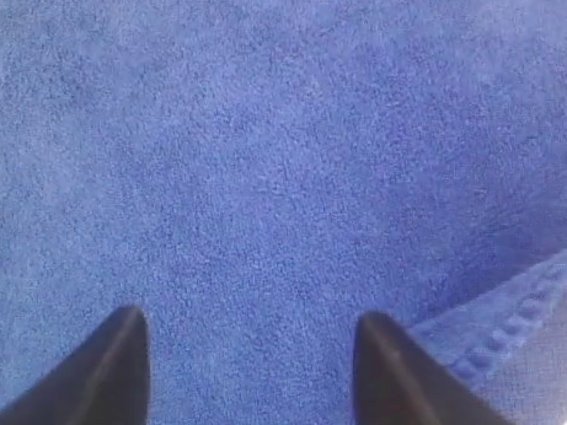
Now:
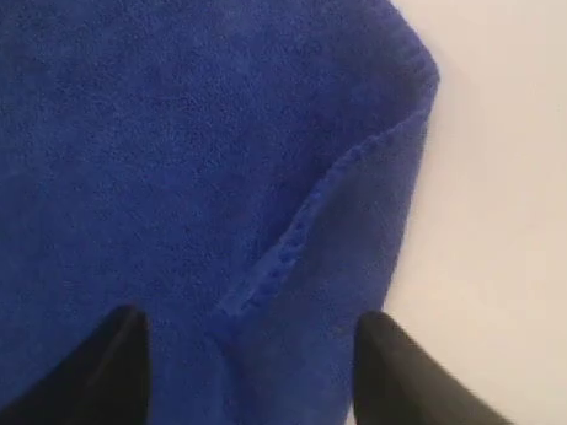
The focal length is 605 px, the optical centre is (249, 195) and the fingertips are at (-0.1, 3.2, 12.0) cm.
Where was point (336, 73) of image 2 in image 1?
out of view
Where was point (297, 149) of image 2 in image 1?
[531, 190]
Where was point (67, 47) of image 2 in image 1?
out of view
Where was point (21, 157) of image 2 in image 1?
[187, 108]
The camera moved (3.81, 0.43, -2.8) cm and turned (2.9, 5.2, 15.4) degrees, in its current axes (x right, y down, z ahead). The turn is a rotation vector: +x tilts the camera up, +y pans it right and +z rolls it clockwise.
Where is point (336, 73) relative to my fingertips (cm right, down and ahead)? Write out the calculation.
Same point in image 1: out of view, so can't triangulate
Estimated depth ≈ 17.9 cm
Right of the camera = (x − centre x) × depth / focal length = (336 − 249) × 17.9 / 605 = 2.6 cm
Down from the camera = (y − centre y) × depth / focal length = (73 − 195) × 17.9 / 605 = -3.6 cm
From the fingertips = (right, down, depth) − fingertips = (2.6, -3.6, 17.9) − (-0.1, 3.2, 12.0) = (2.7, -6.8, 5.9) cm
If I closed now, would that point be between the fingertips? no
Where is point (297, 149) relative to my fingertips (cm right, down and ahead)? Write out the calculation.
Same point in image 1: (531, 190)
Lens distortion: small
With the camera's turn undone = (531, 190) rotated by (-2.9, -5.2, -15.4) degrees = (460, 155)
Parallax in x = 460 − 297 = 163 px
Pixels from centre = 460 − 249 = 211 px
Depth = (focal length × move right − pixels from centre × move ahead) / parallax = (605 × 3.81 − 211 × (-2.8)) / 163 = (2305.05 − (-590.8)) / 163 = 2895.85 / 163 = 17.8 cm
Right of the camera = (x − centre x) × depth / focal length = (297 − 249) × 17.8 / 605 = 1.4 cm
Down from the camera = (y − centre y) × depth / focal length = (149 − 195) × 17.8 / 605 = -1.4 cm
From the fingertips = (right, down, depth) − fingertips = (1.4, -1.4, 17.8) − (-0.1, 3.2, 12.0) = (1.5, -4.6, 5.8) cm
If I closed now, would that point be between the fingertips? no
